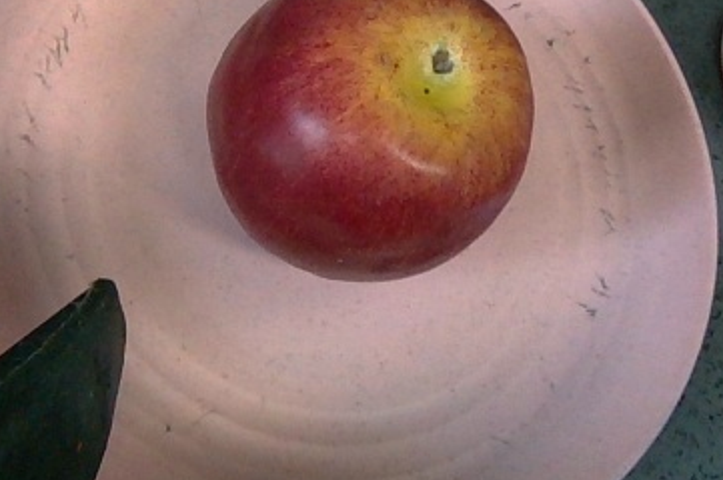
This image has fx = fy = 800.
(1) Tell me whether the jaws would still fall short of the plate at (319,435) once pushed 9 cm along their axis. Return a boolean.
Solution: False
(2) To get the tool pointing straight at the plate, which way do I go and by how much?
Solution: Correction is 2 cm left and 10 cm down.
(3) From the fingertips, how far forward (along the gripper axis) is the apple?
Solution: 7 cm.
